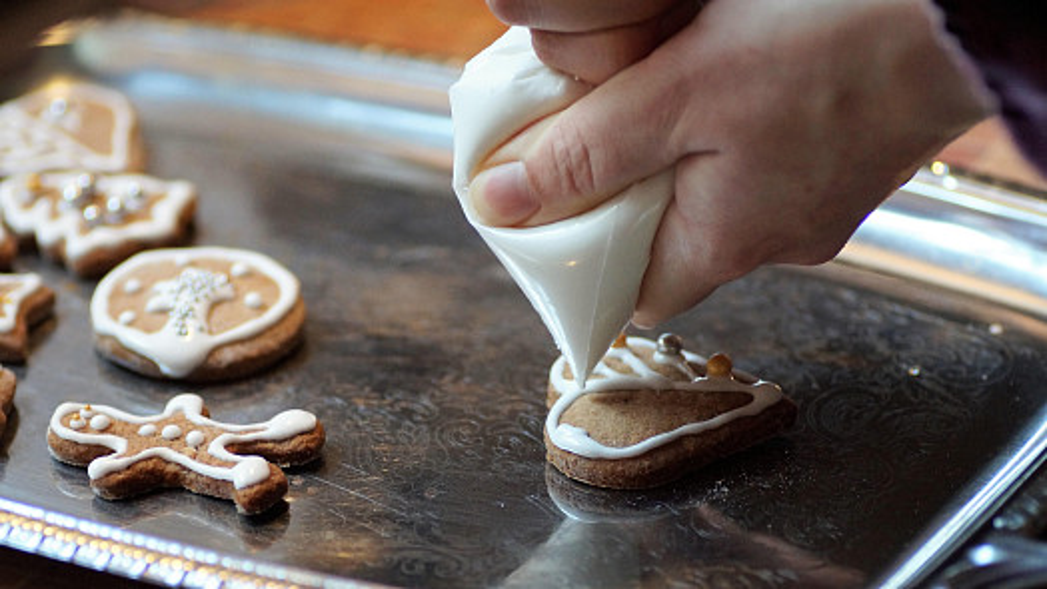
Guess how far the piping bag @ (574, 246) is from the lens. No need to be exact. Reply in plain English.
From the lens, the piping bag @ (574, 246) is about 49cm away.
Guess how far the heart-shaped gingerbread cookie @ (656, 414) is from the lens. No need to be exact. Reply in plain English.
From the lens, the heart-shaped gingerbread cookie @ (656, 414) is about 53cm away.
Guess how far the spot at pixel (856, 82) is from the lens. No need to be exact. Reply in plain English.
From the lens, the spot at pixel (856, 82) is about 46cm away.
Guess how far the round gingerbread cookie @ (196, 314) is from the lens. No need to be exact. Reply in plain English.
From the lens, the round gingerbread cookie @ (196, 314) is about 59cm away.
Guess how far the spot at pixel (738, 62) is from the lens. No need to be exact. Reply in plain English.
From the lens, the spot at pixel (738, 62) is about 46cm away.
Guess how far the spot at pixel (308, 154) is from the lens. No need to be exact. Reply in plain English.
From the lens, the spot at pixel (308, 154) is about 70cm away.
